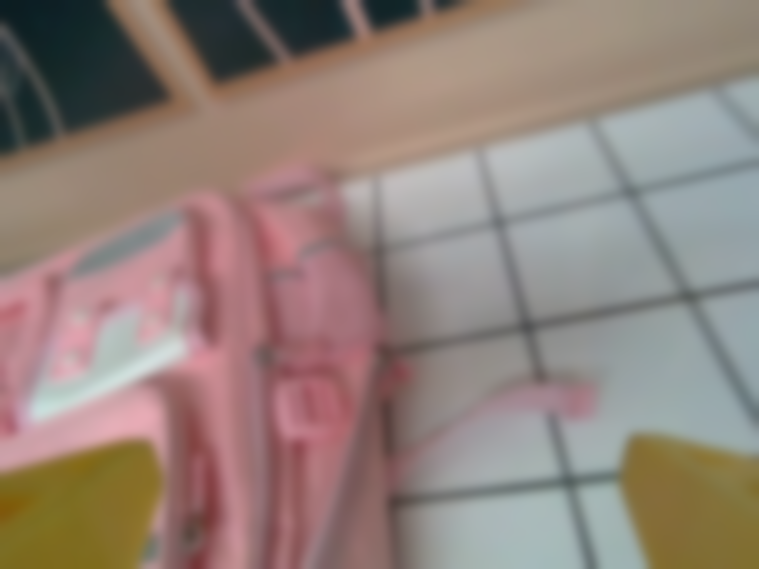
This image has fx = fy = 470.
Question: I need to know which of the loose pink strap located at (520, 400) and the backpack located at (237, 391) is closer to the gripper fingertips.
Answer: backpack

